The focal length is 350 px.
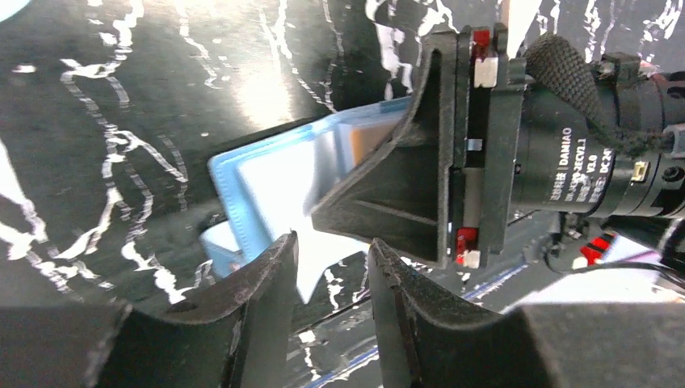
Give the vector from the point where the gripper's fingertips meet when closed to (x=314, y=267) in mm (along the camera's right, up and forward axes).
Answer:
(-13, -31, 95)

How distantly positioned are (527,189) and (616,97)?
0.044 m

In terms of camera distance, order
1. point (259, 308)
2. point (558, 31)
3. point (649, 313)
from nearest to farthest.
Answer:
point (649, 313), point (259, 308), point (558, 31)

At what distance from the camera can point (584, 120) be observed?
0.126 meters

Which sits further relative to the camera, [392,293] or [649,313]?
[392,293]

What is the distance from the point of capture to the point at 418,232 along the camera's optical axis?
170 millimetres

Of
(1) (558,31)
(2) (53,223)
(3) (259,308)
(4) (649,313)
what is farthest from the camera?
(1) (558,31)

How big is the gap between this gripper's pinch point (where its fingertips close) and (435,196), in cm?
5.3

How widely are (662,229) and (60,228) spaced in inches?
19.87

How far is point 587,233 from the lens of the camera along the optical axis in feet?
1.336

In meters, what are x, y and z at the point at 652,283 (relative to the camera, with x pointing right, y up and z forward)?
(0.564, -0.153, 0.615)

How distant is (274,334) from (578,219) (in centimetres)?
41.5

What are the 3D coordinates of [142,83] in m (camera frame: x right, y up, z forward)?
(-0.086, 0.051, 0.154)

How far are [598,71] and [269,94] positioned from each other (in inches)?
5.67

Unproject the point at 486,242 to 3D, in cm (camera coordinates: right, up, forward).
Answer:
(6.3, -1.9, 14.6)

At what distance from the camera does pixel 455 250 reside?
0.529ft

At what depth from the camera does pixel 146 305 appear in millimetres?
199

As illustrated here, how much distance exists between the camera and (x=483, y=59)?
0.371 feet

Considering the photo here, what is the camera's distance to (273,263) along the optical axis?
0.104 m

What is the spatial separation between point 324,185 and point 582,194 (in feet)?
0.438

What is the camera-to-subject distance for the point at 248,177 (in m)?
0.194

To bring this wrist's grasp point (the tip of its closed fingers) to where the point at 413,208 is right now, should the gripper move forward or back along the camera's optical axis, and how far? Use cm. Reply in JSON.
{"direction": "forward", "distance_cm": 2.0}

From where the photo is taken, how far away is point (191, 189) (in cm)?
18.3

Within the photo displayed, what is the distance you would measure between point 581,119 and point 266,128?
14.1 centimetres

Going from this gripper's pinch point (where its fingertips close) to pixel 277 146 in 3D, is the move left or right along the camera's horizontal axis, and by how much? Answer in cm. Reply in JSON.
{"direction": "left", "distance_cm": 3.0}

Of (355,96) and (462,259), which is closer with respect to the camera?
(462,259)

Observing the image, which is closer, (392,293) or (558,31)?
(392,293)
